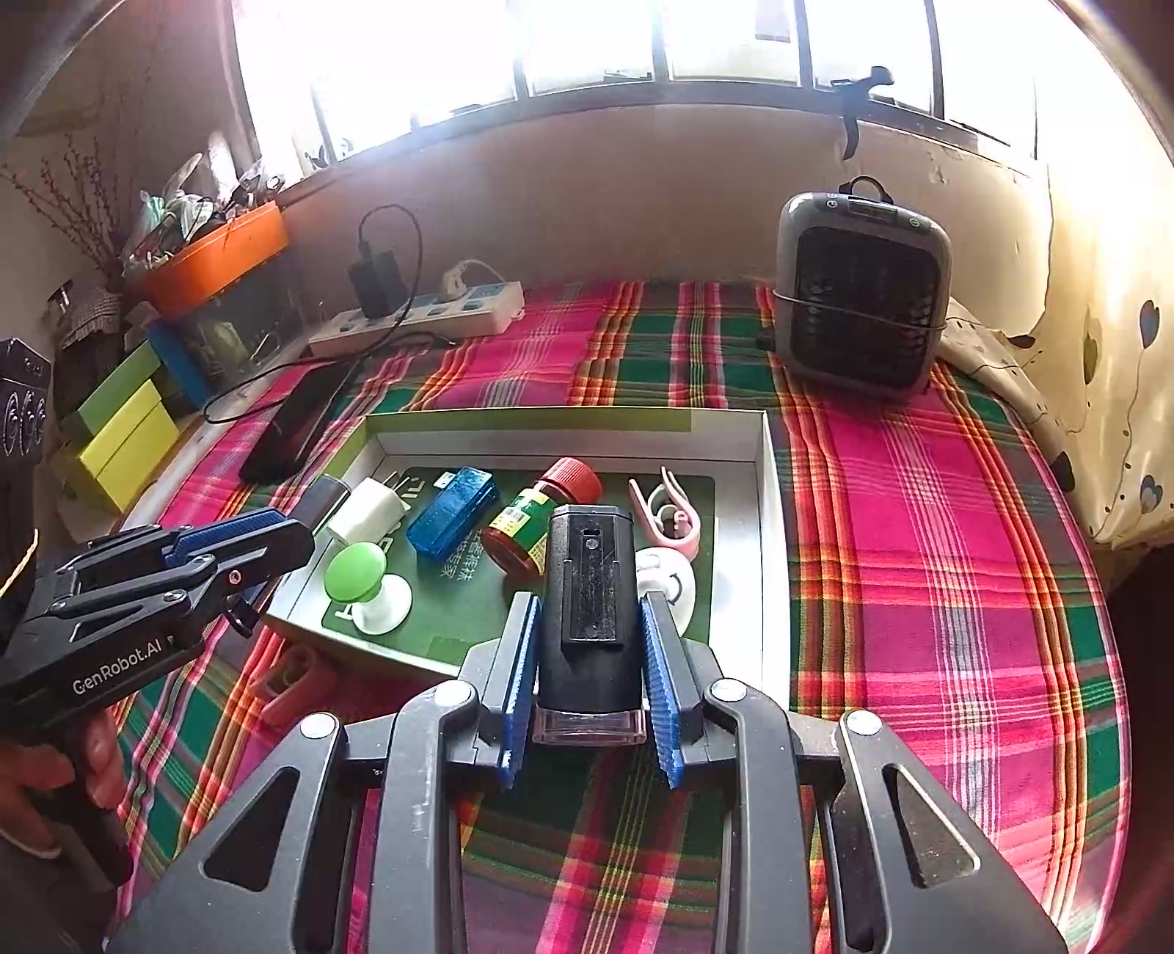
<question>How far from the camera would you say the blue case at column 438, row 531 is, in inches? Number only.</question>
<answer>8.5</answer>
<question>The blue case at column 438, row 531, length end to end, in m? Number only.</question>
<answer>0.055</answer>
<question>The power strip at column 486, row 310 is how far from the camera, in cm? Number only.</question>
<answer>38.5</answer>
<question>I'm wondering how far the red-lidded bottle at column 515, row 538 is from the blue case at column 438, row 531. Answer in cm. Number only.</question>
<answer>5.3</answer>
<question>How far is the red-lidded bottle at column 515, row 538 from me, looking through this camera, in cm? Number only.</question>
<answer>18.5</answer>
